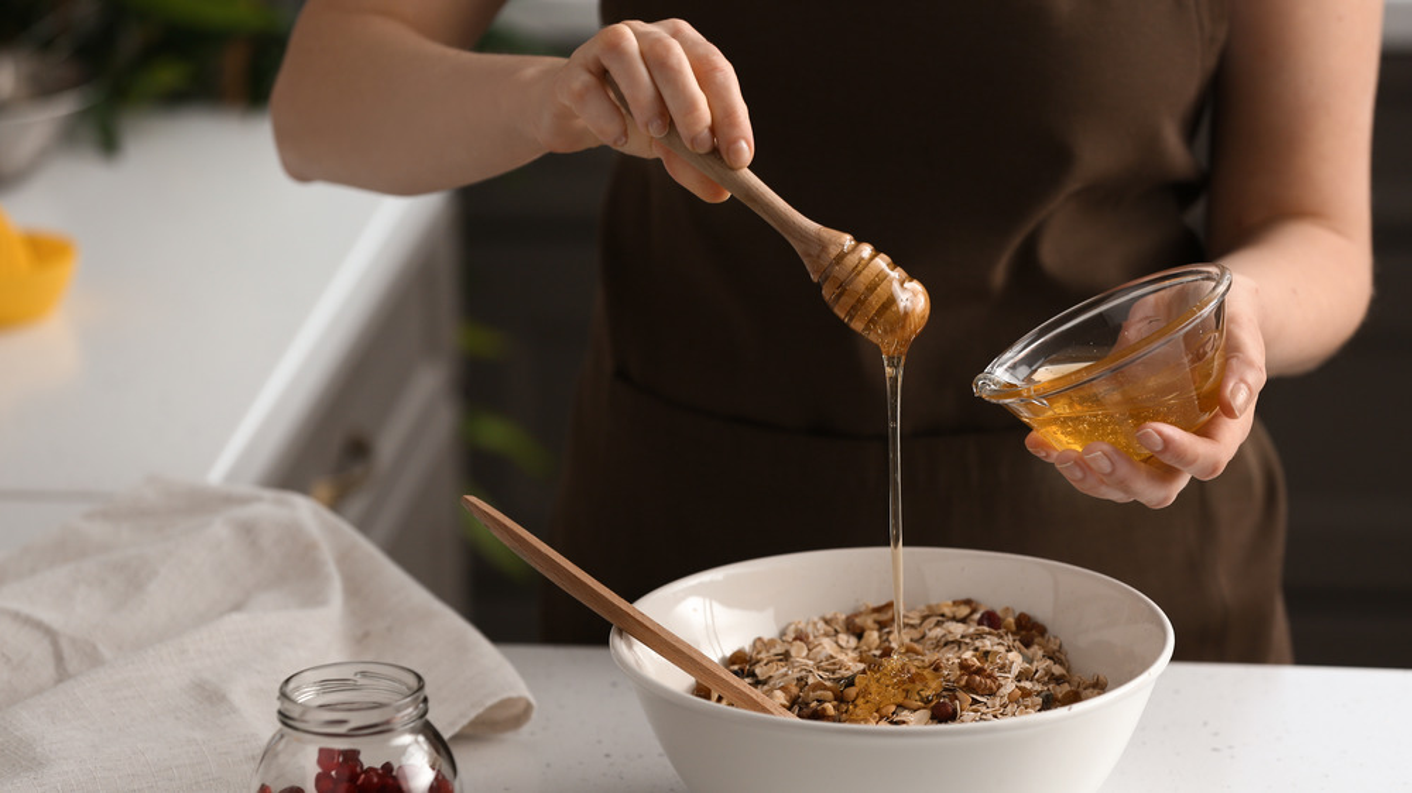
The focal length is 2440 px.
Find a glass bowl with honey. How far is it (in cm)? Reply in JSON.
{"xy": [1119, 363], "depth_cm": 98.0}
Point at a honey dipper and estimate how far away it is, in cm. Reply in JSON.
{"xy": [823, 256], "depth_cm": 99.8}
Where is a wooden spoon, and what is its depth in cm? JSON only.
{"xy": [621, 611], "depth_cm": 98.3}
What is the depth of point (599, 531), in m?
1.364
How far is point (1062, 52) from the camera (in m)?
1.234
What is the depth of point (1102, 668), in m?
1.015
